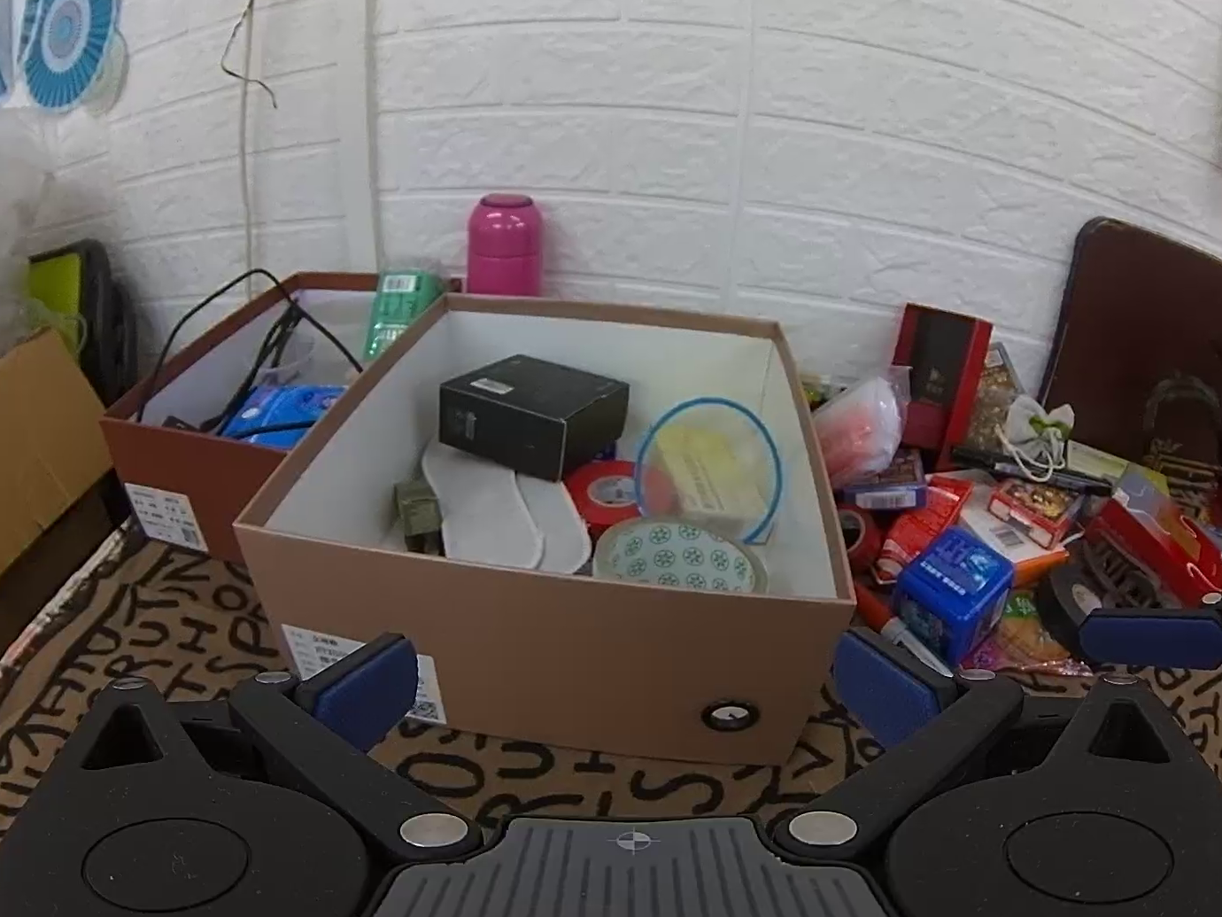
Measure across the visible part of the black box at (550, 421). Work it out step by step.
Real size ≈ 13.1 cm
Endpoints: (440, 391), (616, 439)
Size in the image = √((616 − 440)² + (439 − 391)²) = 182 px
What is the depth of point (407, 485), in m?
0.434
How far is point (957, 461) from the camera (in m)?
0.449
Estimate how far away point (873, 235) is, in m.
0.514
